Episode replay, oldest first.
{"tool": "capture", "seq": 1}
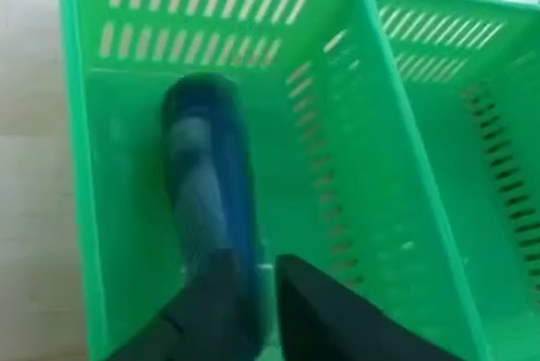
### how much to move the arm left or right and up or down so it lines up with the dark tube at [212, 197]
Left: 1.0 centimeters; up: 0.3 centimeters.

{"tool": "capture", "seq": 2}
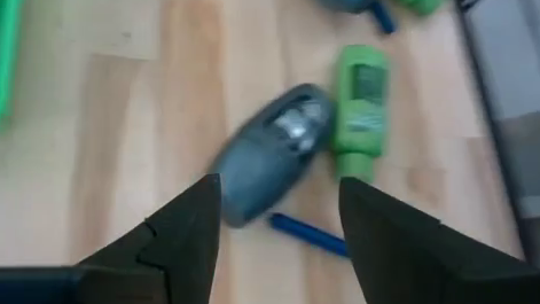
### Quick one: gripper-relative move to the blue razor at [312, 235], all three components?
Right: 2.9 centimeters; down: 8.5 centimeters; forward: 9.5 centimeters.

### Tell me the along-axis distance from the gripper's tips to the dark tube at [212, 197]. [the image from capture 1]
3.9 centimeters.

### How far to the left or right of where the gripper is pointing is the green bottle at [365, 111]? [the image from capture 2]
Right: 6.7 centimeters.

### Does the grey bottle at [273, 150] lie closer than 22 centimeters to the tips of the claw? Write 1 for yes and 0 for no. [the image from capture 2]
1

